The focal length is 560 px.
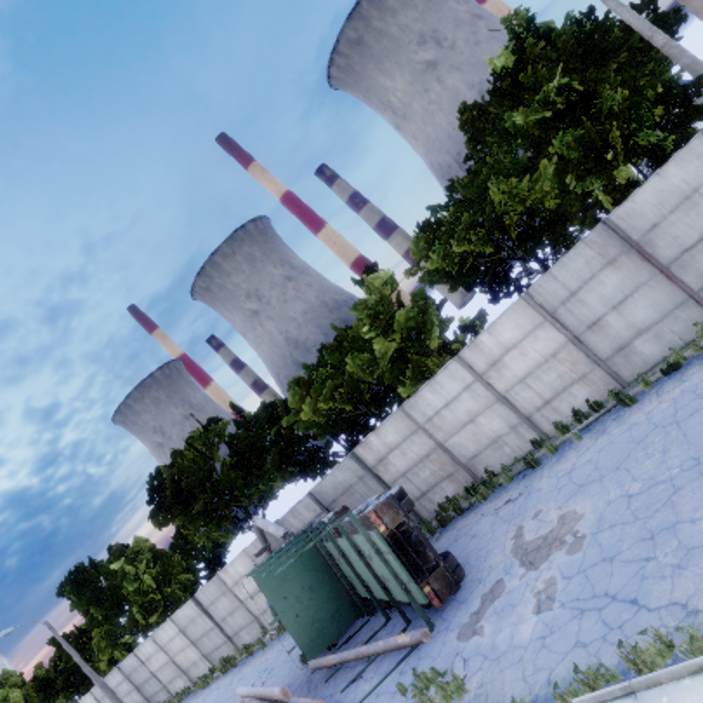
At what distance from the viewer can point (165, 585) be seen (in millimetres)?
33867

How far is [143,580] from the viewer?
31735 millimetres

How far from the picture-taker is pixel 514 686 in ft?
32.4

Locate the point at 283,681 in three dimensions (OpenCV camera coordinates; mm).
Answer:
(-2477, 11579, 19455)

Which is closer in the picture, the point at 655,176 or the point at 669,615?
the point at 669,615

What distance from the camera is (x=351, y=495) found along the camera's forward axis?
843 inches

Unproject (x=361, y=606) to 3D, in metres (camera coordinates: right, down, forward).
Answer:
(0.22, 8.00, 17.66)

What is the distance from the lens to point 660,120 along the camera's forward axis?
52.7 feet

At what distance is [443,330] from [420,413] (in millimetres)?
3448

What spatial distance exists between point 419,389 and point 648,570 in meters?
9.68

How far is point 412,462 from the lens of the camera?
19.9m

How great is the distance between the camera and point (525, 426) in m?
17.8

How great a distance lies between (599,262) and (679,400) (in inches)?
163

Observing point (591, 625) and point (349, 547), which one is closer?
point (591, 625)

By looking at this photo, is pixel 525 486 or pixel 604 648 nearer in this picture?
pixel 604 648

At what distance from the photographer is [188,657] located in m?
30.4

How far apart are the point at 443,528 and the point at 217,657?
58.7 ft

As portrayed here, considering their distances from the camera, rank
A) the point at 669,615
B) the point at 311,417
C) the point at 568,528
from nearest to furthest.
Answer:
the point at 669,615
the point at 568,528
the point at 311,417

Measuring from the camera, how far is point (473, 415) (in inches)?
722

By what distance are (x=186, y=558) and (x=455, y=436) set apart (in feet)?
93.1

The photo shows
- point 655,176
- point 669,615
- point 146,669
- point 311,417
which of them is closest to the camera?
point 669,615

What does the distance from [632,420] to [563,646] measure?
6.52 metres

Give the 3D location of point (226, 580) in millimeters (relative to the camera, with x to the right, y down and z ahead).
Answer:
(-6232, 11205, 26729)
